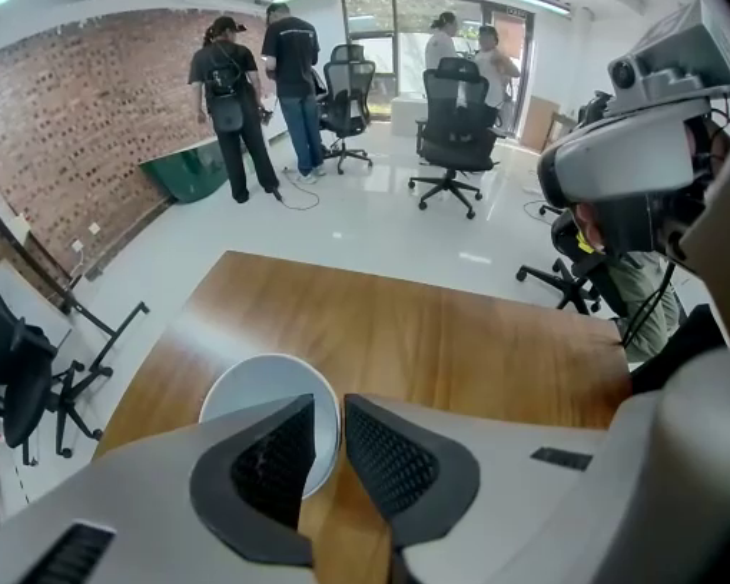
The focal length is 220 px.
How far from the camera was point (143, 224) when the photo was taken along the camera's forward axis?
1.58 metres

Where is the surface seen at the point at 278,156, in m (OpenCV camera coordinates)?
(-1.190, -1.959, 2.613)

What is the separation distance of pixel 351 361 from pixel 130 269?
2266 mm

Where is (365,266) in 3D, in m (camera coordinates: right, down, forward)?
(0.006, -0.153, 1.313)

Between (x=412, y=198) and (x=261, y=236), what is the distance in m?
1.34

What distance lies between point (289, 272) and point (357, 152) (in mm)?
2773

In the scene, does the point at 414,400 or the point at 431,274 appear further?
the point at 431,274

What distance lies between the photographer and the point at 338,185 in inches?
77.73

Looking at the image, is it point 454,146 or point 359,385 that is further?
point 454,146

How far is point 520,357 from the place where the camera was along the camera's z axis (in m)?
0.20

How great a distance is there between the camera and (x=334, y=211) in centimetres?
168.5

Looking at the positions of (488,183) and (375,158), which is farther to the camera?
(375,158)

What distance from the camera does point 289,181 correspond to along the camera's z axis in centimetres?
205.4

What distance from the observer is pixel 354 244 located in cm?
143.6

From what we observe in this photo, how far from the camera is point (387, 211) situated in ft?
5.57

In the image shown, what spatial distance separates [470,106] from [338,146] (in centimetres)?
170.9

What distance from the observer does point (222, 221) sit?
5.284 ft

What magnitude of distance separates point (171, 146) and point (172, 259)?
1.73 meters

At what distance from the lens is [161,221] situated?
167.1 cm

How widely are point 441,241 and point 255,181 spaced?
82.64 inches

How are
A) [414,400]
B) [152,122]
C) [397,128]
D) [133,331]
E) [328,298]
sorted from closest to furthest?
[414,400]
[328,298]
[133,331]
[152,122]
[397,128]

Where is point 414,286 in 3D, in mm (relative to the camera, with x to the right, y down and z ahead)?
(58, -6, 254)

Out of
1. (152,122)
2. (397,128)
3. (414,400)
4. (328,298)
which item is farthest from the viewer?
(397,128)
